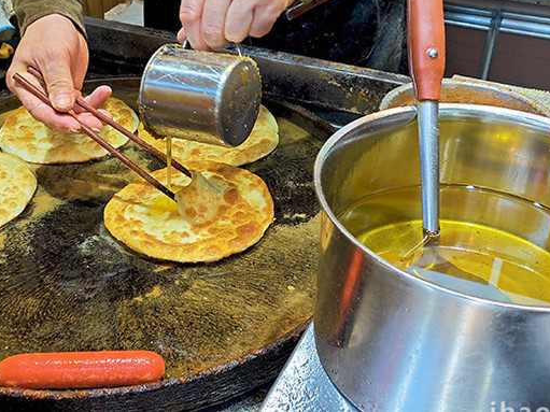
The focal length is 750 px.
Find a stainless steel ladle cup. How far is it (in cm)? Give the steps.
Position in the image: (200, 95)
Opposite edges: (140, 86), (259, 103)
Size in pixels = √((259 − 140)² + (103 − 86)²) = 120 px
True size ≈ 10.8 cm
Depth = focal length × true size / size in pixels = 750 × 10.8 / 120 = 67.5 cm
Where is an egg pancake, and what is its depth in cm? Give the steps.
Position in the image: (181, 232)
Opposite edges: (106, 226), (271, 209)
Size in pixels = √((271 − 106)² + (226 − 209)²) = 166 px
True size ≈ 16.6 cm
Depth = focal length × true size / size in pixels = 750 × 16.6 / 166 = 75.0 cm
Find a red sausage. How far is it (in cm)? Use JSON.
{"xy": [79, 370], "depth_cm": 57.7}
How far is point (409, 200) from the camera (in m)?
0.54
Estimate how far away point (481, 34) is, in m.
1.36
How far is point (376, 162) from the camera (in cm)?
51.8
